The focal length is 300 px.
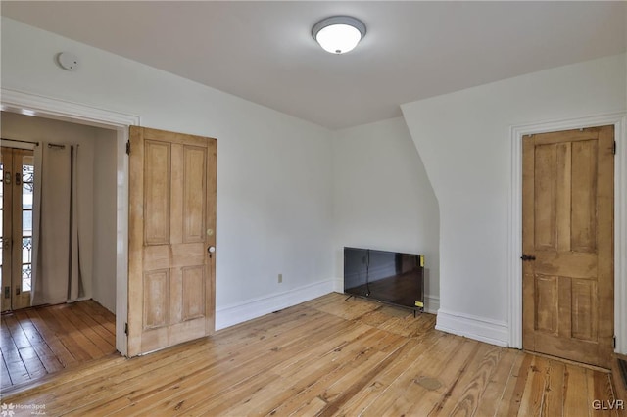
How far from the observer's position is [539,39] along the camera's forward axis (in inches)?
91.7

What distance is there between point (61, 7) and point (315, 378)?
3249 mm

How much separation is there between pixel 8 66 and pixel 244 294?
2.91 metres

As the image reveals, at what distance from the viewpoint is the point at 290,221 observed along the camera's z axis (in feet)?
14.3

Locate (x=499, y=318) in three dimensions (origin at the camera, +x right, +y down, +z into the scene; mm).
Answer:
(1922, 1141, 3148)

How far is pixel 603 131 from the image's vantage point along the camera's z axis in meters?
2.66

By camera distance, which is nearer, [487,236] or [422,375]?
[422,375]

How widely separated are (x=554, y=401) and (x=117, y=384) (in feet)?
10.8

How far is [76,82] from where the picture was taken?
2471 mm

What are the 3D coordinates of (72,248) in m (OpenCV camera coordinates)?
(-3.50, 0.57, 4.40)

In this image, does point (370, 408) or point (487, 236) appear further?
point (487, 236)

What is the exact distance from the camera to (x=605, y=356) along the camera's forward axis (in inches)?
104

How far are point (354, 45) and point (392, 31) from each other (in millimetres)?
295

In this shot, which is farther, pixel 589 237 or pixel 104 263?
pixel 104 263

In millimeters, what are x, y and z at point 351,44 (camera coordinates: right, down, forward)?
(274, -1192, 2209)

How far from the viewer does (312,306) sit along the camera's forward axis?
14.1 ft

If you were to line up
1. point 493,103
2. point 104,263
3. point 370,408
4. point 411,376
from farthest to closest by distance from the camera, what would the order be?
point 104,263, point 493,103, point 411,376, point 370,408

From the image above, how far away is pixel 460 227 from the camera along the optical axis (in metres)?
3.42

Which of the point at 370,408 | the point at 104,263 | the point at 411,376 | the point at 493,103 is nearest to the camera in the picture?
the point at 370,408

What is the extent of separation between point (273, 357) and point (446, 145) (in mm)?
2897

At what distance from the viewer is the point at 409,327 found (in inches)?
141

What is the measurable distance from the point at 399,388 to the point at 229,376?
4.49 ft

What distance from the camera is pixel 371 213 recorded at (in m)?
4.66
